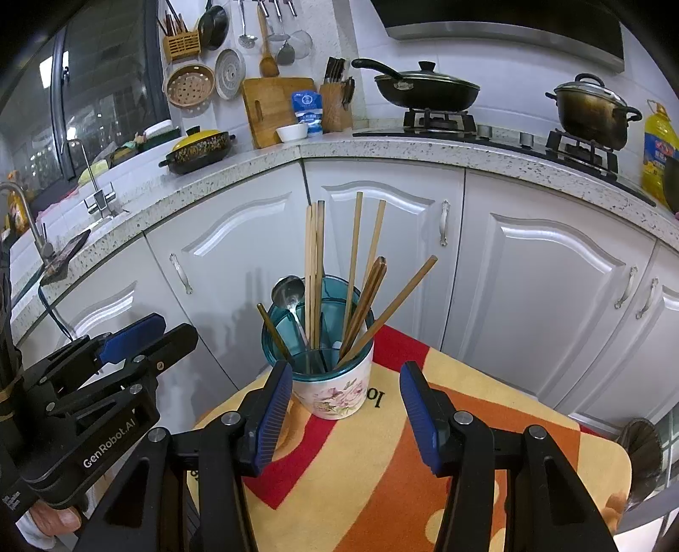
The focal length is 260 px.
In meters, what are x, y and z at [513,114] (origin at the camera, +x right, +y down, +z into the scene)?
(0.621, -0.678, 0.604)

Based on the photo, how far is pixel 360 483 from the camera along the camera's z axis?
0.795 feet

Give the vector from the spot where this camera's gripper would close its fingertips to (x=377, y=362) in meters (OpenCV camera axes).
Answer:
(0.052, 0.053, 0.246)

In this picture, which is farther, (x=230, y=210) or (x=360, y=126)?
(x=360, y=126)

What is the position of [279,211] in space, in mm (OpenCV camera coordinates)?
(-171, -248, 679)

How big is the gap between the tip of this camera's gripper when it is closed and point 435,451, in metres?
0.068

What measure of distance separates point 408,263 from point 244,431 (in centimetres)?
64.2

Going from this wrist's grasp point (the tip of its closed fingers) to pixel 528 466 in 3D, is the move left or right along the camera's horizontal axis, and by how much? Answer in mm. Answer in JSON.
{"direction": "right", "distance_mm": 54}

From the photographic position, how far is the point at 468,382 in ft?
1.053

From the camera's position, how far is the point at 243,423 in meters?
0.073

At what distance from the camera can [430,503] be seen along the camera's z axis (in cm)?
20.9

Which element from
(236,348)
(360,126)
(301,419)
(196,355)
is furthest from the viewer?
(360,126)

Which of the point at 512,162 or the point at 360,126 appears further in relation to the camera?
the point at 360,126

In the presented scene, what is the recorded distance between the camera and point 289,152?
0.594 m

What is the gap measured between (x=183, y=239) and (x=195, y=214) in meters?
0.061

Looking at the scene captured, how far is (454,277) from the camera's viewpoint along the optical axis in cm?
59.5

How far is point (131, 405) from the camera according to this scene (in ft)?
0.242

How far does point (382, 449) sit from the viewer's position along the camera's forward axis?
0.272 m

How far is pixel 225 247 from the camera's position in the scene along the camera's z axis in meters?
0.585

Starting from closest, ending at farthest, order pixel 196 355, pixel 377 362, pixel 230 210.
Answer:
pixel 377 362, pixel 230 210, pixel 196 355

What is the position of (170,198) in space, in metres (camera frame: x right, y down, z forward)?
(-0.339, -0.203, 0.407)

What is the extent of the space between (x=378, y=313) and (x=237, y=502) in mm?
834

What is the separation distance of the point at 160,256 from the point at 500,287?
0.755m

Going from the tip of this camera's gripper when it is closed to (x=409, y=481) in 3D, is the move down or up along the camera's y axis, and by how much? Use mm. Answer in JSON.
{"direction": "down", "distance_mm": 164}

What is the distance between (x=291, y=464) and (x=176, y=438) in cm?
25.2

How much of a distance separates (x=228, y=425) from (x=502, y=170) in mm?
506
